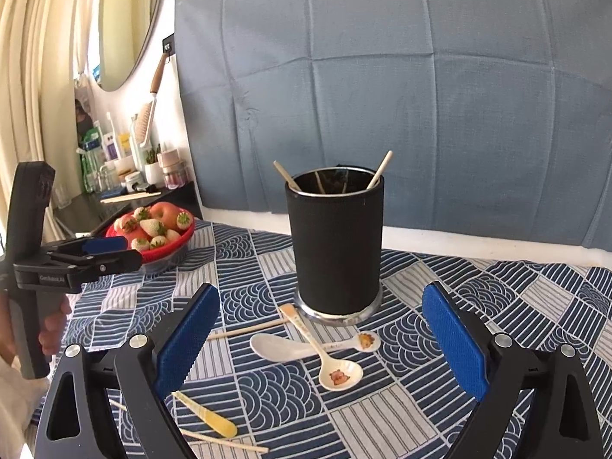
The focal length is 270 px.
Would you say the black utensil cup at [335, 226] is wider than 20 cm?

no

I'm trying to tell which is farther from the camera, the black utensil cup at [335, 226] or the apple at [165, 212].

the apple

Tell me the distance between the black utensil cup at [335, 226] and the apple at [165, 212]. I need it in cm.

around 33.7 cm

